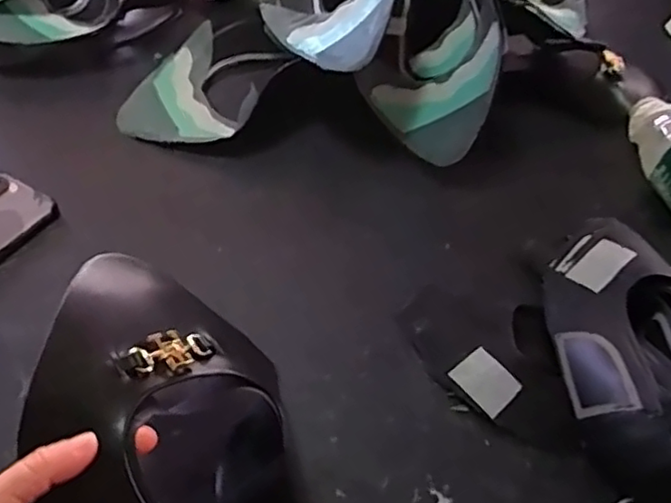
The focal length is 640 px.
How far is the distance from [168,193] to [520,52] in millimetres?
466

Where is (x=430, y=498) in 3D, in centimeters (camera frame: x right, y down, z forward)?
(6.0, 15.5, 39.1)

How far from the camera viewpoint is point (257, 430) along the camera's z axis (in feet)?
1.25

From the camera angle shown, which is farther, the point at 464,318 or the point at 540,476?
the point at 464,318

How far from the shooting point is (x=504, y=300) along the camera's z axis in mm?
485

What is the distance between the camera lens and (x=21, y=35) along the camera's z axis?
2.195ft

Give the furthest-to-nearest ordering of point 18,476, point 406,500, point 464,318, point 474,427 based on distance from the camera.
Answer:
point 464,318
point 474,427
point 406,500
point 18,476

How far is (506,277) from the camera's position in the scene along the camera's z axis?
0.51 meters

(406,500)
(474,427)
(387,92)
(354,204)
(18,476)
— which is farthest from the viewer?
(387,92)

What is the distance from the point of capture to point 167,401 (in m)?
0.33

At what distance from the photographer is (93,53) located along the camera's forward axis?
70.5 cm

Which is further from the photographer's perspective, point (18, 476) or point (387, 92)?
point (387, 92)

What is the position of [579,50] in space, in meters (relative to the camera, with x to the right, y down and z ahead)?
(0.288, -0.235, 0.773)

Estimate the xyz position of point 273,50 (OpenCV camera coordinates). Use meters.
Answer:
(-0.068, -0.218, 0.709)

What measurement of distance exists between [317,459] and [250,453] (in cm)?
5.0

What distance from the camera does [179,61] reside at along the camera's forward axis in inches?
26.44

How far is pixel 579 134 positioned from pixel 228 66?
374 millimetres

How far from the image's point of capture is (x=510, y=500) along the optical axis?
0.40 metres

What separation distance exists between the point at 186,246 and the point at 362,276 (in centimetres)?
14.7

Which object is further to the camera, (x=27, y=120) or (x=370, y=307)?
(x=27, y=120)

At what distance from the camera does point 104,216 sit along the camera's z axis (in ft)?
1.78

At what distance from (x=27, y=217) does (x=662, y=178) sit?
552 mm

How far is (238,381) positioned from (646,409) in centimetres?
24.9
